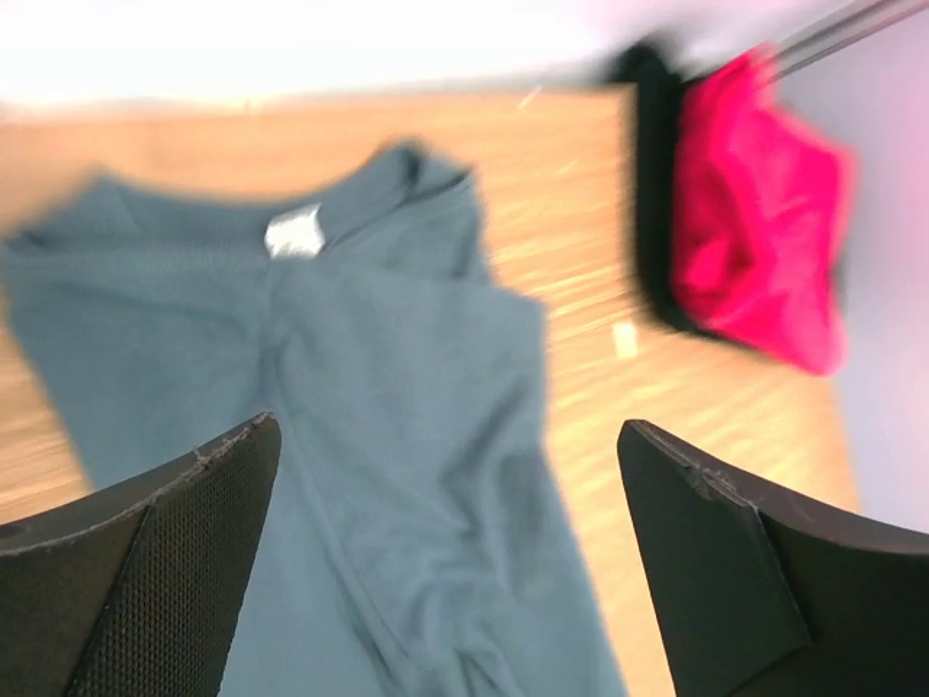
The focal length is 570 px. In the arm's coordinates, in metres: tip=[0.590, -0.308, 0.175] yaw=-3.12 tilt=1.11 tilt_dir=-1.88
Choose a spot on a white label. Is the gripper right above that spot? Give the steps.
White label: at (295, 233)
Spot straight below the gripper: (277, 424)
Offset right in the image ~ 0.004 m
Offset up in the image ~ 0.099 m
Image right, in the arm's axes = (cos(yaw), sin(yaw)) = (cos(-3.12), sin(-3.12)) = (-1.000, -0.022)
Image up, in the arm's axes = (-sin(yaw), cos(yaw)) = (0.022, -1.000)
Move = offset right * image right + offset up * image up = 0.004 * (-1.000, -0.022) + 0.099 * (0.022, -1.000) = (-0.002, -0.099) m
Goal = tip + move = (0.590, -0.308) + (-0.002, -0.099) = (0.588, -0.407) m
Distance to move = sqrt((-0.002)**2 + (-0.099)**2) = 0.099 m
Lined up (within 0.02 m)? 0.099 >= 0.02, so no
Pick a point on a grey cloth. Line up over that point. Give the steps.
Grey cloth: at (421, 572)
Spot straight below the gripper: (277, 424)
Offset right in the image ~ 0.083 m
Offset up in the image ~ -0.084 m
Image right, in the arm's axes = (cos(yaw), sin(yaw)) = (cos(-3.12), sin(-3.12)) = (-1.000, -0.022)
Image up, in the arm's axes = (-sin(yaw), cos(yaw)) = (0.022, -1.000)
Move = offset right * image right + offset up * image up = 0.083 * (-1.000, -0.022) + (-0.084) * (0.022, -1.000) = (-0.085, 0.082) m
Goal = tip + move = (0.590, -0.308) + (-0.085, 0.082) = (0.505, -0.226) m
Distance to move = sqrt((-0.085)**2 + 0.082**2) = 0.118 m
Lined up before the move (within 0.02 m)? 0.118 >= 0.02, so no
